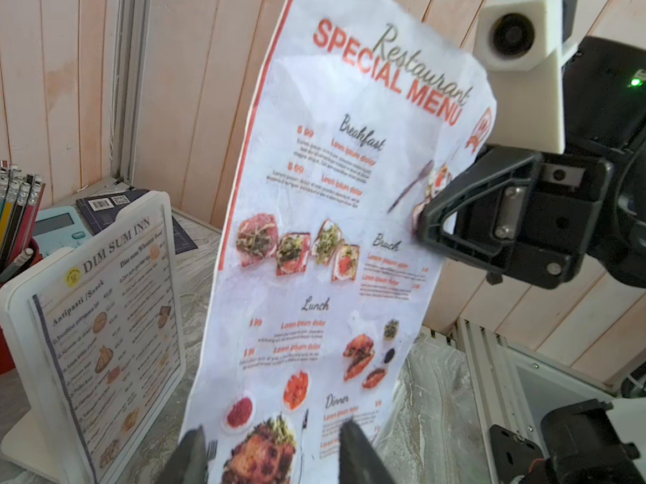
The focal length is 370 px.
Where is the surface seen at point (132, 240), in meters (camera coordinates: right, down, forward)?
(-0.156, -0.001, 0.285)

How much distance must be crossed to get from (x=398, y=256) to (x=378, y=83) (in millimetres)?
83

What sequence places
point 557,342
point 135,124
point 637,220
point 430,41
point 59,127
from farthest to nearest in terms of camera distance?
point 557,342, point 135,124, point 59,127, point 637,220, point 430,41

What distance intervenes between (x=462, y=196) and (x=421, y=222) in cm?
2.9

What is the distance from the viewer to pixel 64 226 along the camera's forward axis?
0.48 m

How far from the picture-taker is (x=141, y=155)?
703mm

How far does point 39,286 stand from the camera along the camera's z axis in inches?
8.02

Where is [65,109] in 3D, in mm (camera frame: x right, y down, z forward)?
(-409, -197, 532)

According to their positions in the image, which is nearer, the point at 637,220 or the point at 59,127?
the point at 637,220

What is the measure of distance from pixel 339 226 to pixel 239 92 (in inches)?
21.69

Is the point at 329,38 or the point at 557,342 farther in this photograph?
the point at 557,342

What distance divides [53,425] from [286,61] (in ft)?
0.89

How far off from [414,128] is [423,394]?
1.583 ft

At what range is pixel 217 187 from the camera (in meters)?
0.71

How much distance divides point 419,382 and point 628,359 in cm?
42.3

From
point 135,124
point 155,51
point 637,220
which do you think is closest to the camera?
point 637,220

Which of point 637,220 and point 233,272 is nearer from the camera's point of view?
point 233,272

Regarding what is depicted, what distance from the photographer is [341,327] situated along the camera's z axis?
0.585 ft

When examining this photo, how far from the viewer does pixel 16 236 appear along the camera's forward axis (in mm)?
310

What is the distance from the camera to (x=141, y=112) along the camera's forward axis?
2.181 feet

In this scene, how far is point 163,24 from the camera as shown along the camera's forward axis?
593 millimetres

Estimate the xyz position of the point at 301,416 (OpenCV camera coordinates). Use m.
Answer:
(-0.012, 0.078, 0.181)

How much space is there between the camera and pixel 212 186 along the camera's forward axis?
712mm
